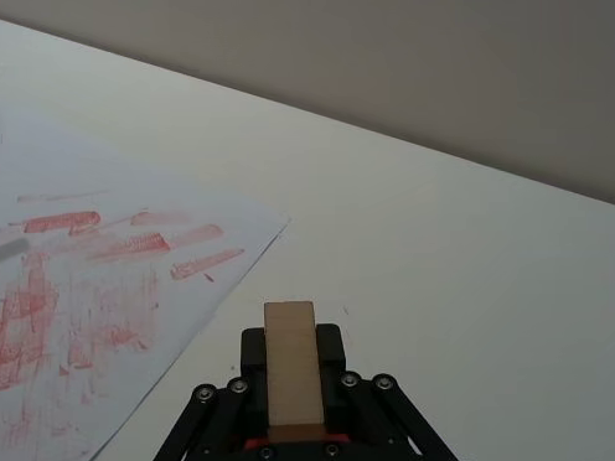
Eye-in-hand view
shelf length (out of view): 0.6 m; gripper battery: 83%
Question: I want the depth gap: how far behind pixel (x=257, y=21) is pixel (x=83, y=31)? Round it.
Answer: About 9 cm.

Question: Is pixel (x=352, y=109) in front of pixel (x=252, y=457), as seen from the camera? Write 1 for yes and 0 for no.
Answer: 0

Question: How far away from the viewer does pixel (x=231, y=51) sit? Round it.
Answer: About 39 cm.

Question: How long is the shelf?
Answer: 0.6 m

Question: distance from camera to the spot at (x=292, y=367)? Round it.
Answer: About 15 cm.

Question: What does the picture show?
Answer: A black robot gripper holds a light brown block over a white surface, beside a white sheet of paper covered in red smears.

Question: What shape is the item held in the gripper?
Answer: a rectangular block

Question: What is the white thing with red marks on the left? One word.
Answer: Paper

